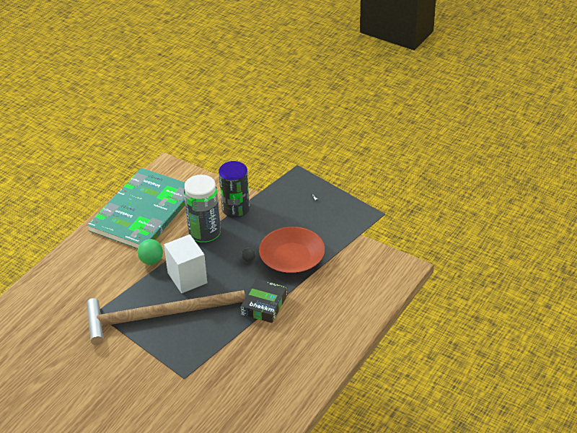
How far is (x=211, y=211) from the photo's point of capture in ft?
8.112

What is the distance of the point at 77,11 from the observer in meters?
4.459

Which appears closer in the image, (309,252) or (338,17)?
(309,252)

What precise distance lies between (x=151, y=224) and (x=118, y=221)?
79 mm

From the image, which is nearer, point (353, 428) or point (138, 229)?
point (138, 229)

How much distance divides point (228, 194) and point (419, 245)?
3.411 feet

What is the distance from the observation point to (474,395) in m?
2.991

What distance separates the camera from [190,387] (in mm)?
2226

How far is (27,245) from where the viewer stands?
3.465m

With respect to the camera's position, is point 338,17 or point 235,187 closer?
point 235,187

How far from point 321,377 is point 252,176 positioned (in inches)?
60.04

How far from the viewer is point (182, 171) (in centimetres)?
272.4

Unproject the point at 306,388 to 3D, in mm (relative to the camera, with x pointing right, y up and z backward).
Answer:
(35, -343, -2218)

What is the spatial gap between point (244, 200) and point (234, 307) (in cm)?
29.7

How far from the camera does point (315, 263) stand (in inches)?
96.06

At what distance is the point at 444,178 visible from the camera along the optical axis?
3.651 meters

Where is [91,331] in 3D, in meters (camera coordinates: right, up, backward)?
(-0.407, -0.238, -2.308)
